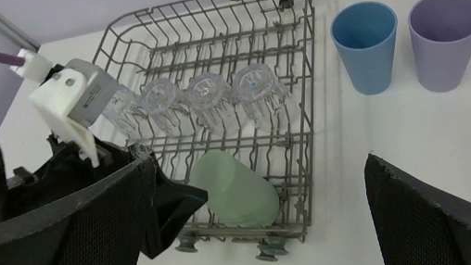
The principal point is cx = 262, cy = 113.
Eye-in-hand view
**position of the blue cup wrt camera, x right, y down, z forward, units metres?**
[0.150, -0.124, 0.535]

